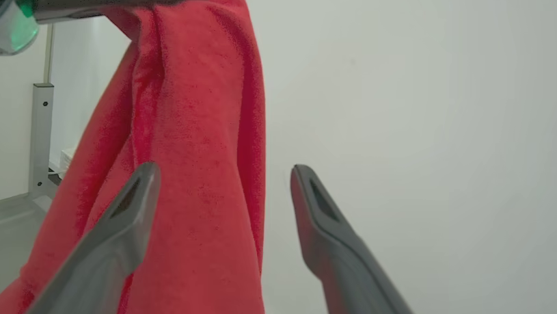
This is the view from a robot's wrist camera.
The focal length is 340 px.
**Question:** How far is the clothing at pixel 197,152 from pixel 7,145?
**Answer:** 68.2 centimetres

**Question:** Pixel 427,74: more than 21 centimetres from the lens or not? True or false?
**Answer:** true

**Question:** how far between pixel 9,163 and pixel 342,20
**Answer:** 67.8 centimetres

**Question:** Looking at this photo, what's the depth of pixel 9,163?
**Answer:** 58.5 centimetres

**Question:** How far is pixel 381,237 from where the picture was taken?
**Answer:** 59.0 centimetres

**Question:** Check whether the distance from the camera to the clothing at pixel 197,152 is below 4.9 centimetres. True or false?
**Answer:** false

